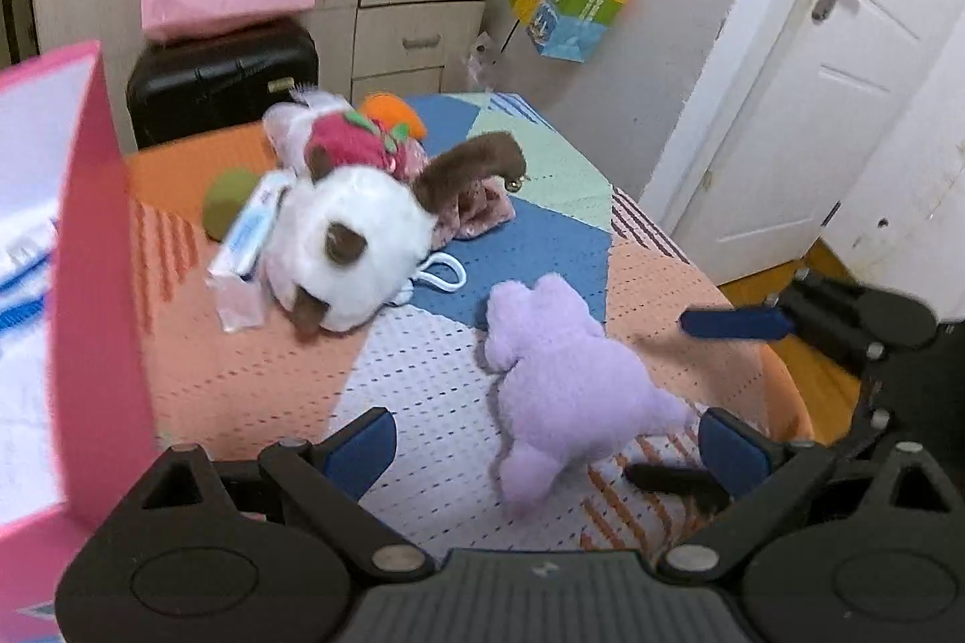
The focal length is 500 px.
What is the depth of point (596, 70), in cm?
91.0
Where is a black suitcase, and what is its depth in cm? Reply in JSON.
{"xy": [222, 78], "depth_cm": 63.7}
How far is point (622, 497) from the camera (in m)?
0.228
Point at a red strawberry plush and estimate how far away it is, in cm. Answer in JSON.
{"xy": [349, 141], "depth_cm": 22.4}
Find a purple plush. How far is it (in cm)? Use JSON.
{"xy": [570, 379], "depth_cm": 22.5}
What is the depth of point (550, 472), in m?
0.209
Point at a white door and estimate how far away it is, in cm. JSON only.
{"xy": [805, 84], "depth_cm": 82.5}
